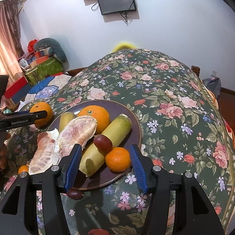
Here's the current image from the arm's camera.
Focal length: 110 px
The worktop @ <171, 86> sits 30.5 centimetres from the camera.
From the viewpoint of this photo, the mandarin @ <117, 159> is 13.2 centimetres away.
The real-world distance between the dark red fruit @ <103, 142> and the worktop @ <171, 86> is approximately 28.1 centimetres.
